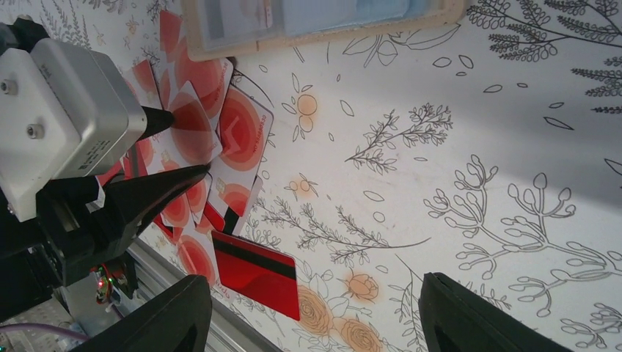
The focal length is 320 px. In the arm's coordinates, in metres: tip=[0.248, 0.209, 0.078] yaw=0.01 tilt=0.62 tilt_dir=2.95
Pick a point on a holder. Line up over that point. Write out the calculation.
Holder: at (322, 22)
Where the gripper would land: (407, 209)
Offset right in the picture ≈ -0.039 m
Offset up in the picture ≈ 0.083 m
Picture right, in the arm's axes = (cos(yaw), sin(yaw)) = (cos(0.01), sin(0.01)) = (1.000, 0.010)
Picture up, in the arm's axes = (-sin(yaw), cos(yaw)) = (-0.010, 1.000)
Move = offset right * picture right + offset up * picture up = -0.039 * (1.000, 0.010) + 0.083 * (-0.010, 1.000) = (-0.040, 0.083) m
New position = tip + move = (0.248, 0.209) + (-0.040, 0.083) = (0.208, 0.292) m
Length of the move = sqrt((-0.040)^2 + 0.083^2) = 0.092 m
Lined up already (within 0.02 m)? 0.092 >= 0.02, so no
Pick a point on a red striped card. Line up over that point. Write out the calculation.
Red striped card: at (256, 270)
Where the gripper would land: (407, 209)
Offset right in the picture ≈ -0.112 m
Offset up in the picture ≈ -0.079 m
Picture right, in the arm's axes = (cos(yaw), sin(yaw)) = (cos(0.01), sin(0.01)) = (1.000, 0.010)
Picture up, in the arm's axes = (-sin(yaw), cos(yaw)) = (-0.010, 1.000)
Move = offset right * picture right + offset up * picture up = -0.112 * (1.000, 0.010) + (-0.079) * (-0.010, 1.000) = (-0.111, -0.080) m
New position = tip + move = (0.248, 0.209) + (-0.111, -0.080) = (0.137, 0.129) m
Length of the move = sqrt((-0.111)^2 + (-0.080)^2) = 0.137 m
Lined up already (within 0.02 m)? 0.137 >= 0.02, so no
